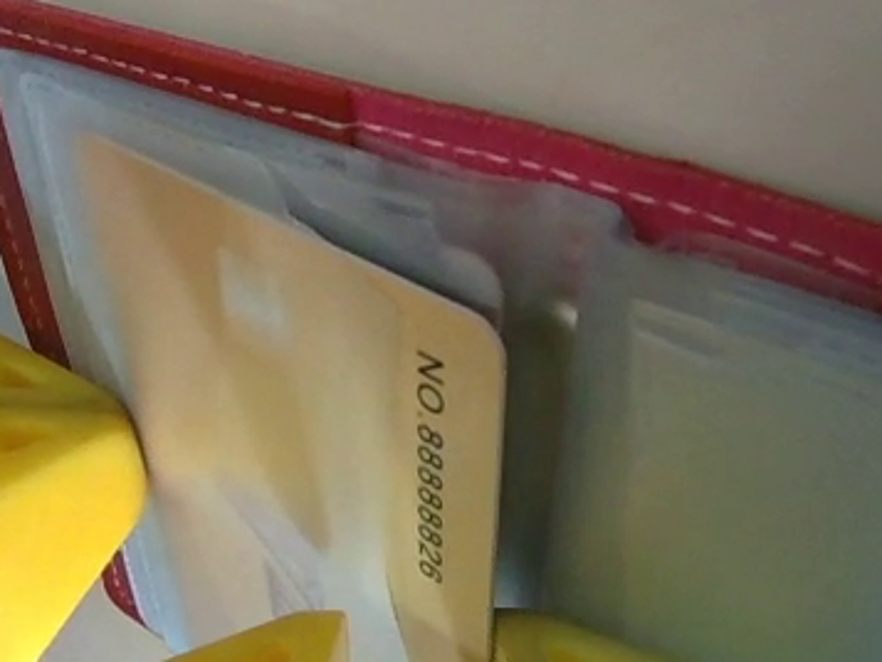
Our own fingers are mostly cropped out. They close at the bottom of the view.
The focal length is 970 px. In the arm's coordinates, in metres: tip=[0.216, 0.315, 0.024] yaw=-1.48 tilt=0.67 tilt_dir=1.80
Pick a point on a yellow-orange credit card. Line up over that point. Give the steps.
Yellow-orange credit card: pixel (287, 389)
Going straight down, the gripper lands at: (427, 649)
Error right in the image ≈ -0.018 m
Error up in the image ≈ 0.023 m
Image right, in the arm's axes = (cos(yaw), sin(yaw)) = (cos(-1.48), sin(-1.48)) = (0.091, -0.996)
Image up, in the arm's axes = (-sin(yaw), cos(yaw)) = (0.996, 0.091)
Move = error right · image right + error up · image up = -0.018 · (0.091, -0.996) + 0.023 · (0.996, 0.091) = (0.021, 0.020) m
Goal = tip + move = (0.216, 0.315) + (0.021, 0.020) = (0.237, 0.335) m
Distance to move = √(0.021² + 0.020²) = 0.029 m
Lined up to begin with (within 0.02 m)? 0.029 ≥ 0.02, so no
